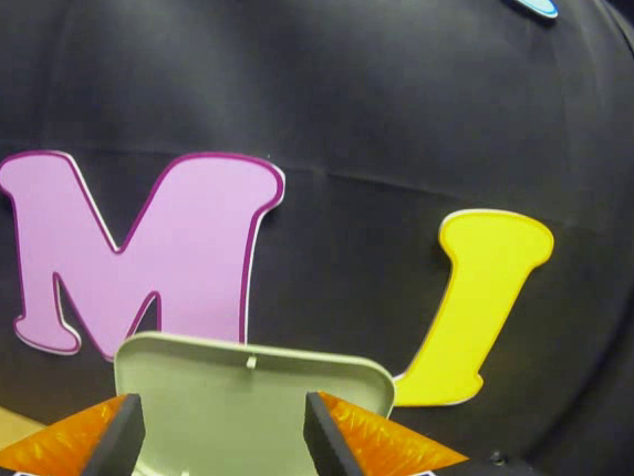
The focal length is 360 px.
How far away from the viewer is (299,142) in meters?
0.337

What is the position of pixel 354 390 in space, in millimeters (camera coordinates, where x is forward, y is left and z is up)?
(205, -29, -106)

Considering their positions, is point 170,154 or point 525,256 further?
point 525,256

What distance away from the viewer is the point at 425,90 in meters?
0.331

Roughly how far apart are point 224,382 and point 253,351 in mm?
36

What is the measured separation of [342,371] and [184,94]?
1.045 feet

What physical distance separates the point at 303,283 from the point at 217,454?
8.23 inches

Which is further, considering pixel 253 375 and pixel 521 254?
pixel 521 254

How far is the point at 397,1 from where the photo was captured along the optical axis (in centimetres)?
30.9

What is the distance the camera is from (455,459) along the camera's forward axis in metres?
0.084

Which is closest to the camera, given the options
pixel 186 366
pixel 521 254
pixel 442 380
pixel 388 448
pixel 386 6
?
pixel 388 448

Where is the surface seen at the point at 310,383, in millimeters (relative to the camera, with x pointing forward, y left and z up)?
(203, 0, -101)

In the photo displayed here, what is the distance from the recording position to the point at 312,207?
35.1cm

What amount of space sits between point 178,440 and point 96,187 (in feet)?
0.984

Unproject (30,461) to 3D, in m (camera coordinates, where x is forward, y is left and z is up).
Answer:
(0.056, 0.076, -0.075)

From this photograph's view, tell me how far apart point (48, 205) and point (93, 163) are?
0.084m

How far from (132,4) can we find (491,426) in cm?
83.9

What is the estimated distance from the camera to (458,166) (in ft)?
1.143

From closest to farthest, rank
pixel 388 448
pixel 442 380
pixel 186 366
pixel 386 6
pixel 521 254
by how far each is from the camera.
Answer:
pixel 388 448
pixel 186 366
pixel 386 6
pixel 521 254
pixel 442 380

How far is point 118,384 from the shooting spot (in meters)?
0.204

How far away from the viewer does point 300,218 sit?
0.352m

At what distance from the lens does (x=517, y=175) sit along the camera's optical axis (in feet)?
1.157

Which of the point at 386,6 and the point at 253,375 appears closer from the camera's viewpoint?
the point at 253,375
